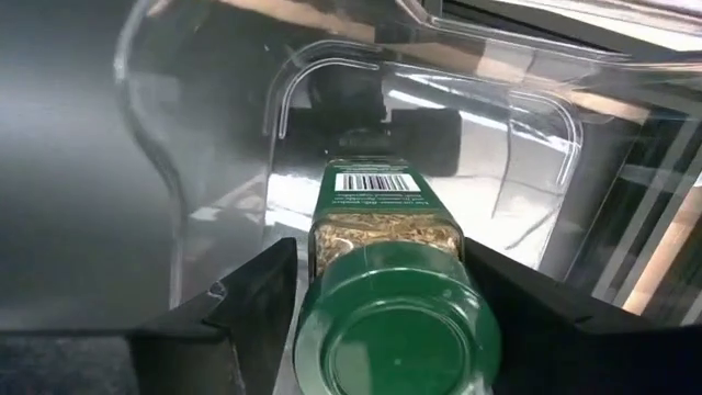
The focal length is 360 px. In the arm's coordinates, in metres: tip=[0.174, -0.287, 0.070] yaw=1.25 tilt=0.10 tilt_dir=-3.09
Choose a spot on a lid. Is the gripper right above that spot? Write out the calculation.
Lid: pixel (399, 329)
Where the gripper would land: (383, 255)
Error right in the image: about 0.001 m
Error up in the image: about 0.000 m
Image right, in the arm's axes = (cos(yaw), sin(yaw)) = (cos(1.25), sin(1.25)) = (0.315, 0.949)
Image up, in the arm's axes = (-sin(yaw), cos(yaw)) = (-0.949, 0.315)
Move = error right * image right + error up * image up = 0.001 * (0.315, 0.949) + 0.000 * (-0.949, 0.315) = (0.000, 0.001) m
New position = tip + move = (0.174, -0.287) + (0.000, 0.001) = (0.174, -0.286) m
Distance to move = sqrt(0.000^2 + 0.001^2) = 0.001 m
Lined up (within 0.02 m)? 0.001 < 0.02, so yes
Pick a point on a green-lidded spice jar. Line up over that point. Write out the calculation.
Green-lidded spice jar: pixel (384, 263)
Where the gripper would land: (383, 255)
Error right in the image: about -0.002 m
Error up in the image: about 0.012 m (measured in the arm's xy plane; from this camera angle, the point appears below the landing spot)
Image right, in the arm's axes = (cos(yaw), sin(yaw)) = (cos(1.25), sin(1.25)) = (0.315, 0.949)
Image up, in the arm's axes = (-sin(yaw), cos(yaw)) = (-0.949, 0.315)
Move = error right * image right + error up * image up = -0.002 * (0.315, 0.949) + 0.012 * (-0.949, 0.315) = (-0.012, 0.002) m
New position = tip + move = (0.174, -0.287) + (-0.012, 0.002) = (0.162, -0.285) m
Distance to move = sqrt((-0.012)^2 + 0.002^2) = 0.012 m
Lined up already (within 0.02 m)? 0.012 < 0.02, so yes
